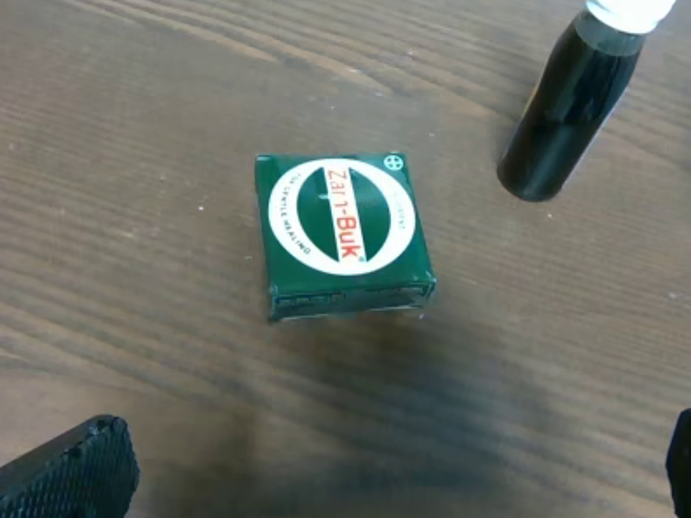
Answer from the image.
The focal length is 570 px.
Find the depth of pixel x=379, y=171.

9.0 inches

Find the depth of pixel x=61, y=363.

8.0 inches

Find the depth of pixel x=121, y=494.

3.8 inches

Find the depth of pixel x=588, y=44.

8.0 inches

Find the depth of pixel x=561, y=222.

10.3 inches

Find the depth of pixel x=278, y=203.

8.5 inches

